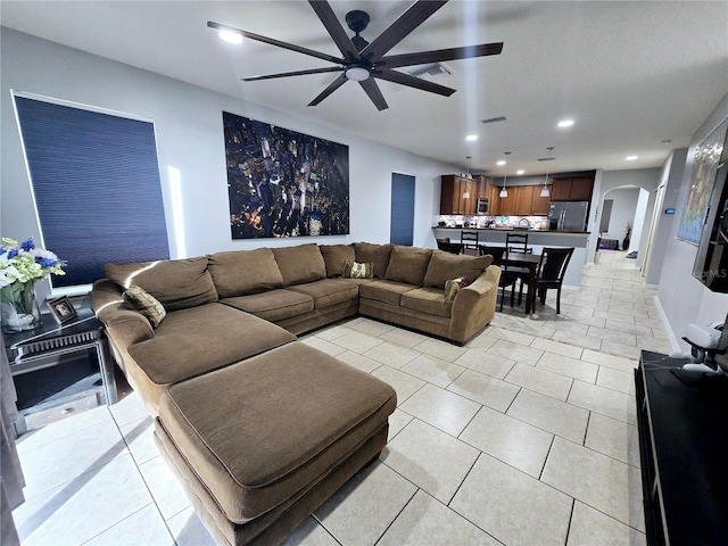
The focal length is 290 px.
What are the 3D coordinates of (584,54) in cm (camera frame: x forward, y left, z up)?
(225, -169, 168)

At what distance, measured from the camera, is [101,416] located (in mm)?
1978

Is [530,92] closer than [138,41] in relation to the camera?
No

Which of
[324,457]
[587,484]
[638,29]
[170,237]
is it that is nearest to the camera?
[324,457]

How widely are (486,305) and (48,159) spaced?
13.8 ft

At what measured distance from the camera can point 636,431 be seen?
6.15ft

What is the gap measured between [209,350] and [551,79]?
3.60m

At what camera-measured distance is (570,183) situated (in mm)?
7703

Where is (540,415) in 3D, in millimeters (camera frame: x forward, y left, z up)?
(2029, -1230, -992)

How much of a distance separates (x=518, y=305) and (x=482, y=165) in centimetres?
424

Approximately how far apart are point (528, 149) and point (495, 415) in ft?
17.1

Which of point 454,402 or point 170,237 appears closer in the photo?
point 454,402

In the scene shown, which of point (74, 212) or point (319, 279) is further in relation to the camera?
point (319, 279)

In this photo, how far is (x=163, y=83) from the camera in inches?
110

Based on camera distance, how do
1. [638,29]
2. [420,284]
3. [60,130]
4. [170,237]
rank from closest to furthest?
1. [638,29]
2. [60,130]
3. [170,237]
4. [420,284]

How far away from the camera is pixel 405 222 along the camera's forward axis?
624 centimetres

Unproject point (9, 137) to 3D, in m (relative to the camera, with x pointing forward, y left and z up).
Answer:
(2.13, 2.59, 0.99)

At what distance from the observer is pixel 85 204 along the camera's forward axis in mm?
2473

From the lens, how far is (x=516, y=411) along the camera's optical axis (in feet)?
6.81

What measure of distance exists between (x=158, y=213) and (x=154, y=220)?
0.08m

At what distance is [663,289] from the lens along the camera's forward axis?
4398 mm

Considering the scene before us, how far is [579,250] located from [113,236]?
666 centimetres

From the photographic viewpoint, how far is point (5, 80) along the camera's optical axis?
2.08 m
